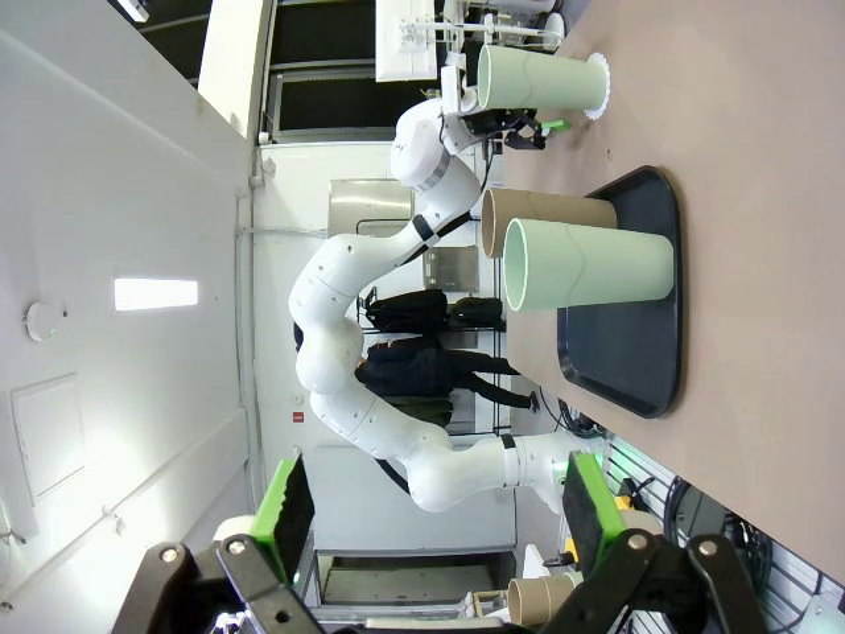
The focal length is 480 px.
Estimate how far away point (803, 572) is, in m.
0.345
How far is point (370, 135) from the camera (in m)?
4.436
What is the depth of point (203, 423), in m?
3.384
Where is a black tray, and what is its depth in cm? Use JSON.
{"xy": [617, 349], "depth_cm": 55.4}
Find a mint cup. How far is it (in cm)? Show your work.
Pixel: (561, 264)
Opposite edges: (588, 227), (588, 304)
Size in the image = 304 − 227 = 77 px
Actual size ≈ 7.0 cm
Depth = focal length × actual size / size in the image = 480 × 7.0 / 77 = 43.6 cm
